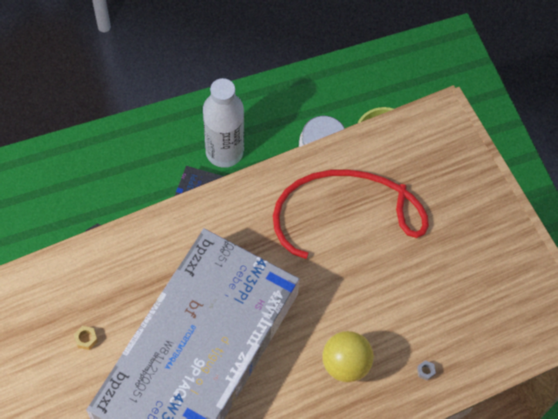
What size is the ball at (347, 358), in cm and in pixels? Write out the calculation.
Real size: about 3.9 cm
Endpoints: (347, 331), (347, 381)
Size in pixels = 381 - 331 = 50 px
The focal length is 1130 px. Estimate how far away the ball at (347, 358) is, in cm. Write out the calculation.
Depth = focal length * real size / size in pixels = 1130 * 3.9 / 50 = 88.1 cm
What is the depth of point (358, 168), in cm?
98.1
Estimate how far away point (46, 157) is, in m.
1.55
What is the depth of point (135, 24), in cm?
255.7
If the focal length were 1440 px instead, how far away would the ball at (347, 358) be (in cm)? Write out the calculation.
Depth = focal length * real size / size in pixels = 1440 * 3.9 / 50 = 112.3 cm
